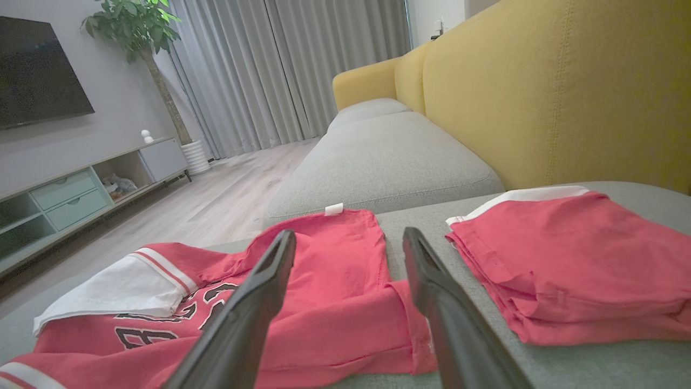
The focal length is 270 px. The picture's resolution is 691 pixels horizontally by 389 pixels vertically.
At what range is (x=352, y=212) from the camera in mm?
386

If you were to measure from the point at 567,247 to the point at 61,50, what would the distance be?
327.4cm

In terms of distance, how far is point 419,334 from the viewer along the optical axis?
0.17 metres

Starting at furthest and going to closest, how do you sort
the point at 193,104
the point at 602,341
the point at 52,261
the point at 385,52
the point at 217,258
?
the point at 193,104, the point at 385,52, the point at 52,261, the point at 217,258, the point at 602,341

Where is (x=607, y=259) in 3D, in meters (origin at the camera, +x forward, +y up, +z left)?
(0.183, -0.031, -0.187)

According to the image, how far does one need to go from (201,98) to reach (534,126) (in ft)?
13.07

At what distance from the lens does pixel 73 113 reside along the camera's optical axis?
2001 mm

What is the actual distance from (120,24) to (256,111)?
1.53 m

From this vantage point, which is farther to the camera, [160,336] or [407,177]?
[407,177]

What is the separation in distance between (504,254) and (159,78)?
3629 millimetres

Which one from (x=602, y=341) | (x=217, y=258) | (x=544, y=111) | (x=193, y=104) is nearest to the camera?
(x=602, y=341)

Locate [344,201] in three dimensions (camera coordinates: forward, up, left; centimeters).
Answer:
(57.7, 3.2, 0.4)

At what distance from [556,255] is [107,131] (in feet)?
10.69

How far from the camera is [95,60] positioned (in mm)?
2287

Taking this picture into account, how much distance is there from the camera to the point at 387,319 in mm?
172

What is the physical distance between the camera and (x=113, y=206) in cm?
195.1

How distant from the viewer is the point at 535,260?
0.20 m

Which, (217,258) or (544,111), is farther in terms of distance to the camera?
(544,111)

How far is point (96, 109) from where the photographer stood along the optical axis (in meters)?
2.26

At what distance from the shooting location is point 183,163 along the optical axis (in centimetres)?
274.0

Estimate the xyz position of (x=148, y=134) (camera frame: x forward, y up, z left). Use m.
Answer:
(2.572, 0.808, 1.953)

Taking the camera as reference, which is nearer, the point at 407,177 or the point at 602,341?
the point at 602,341

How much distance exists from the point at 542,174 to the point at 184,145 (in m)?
3.43
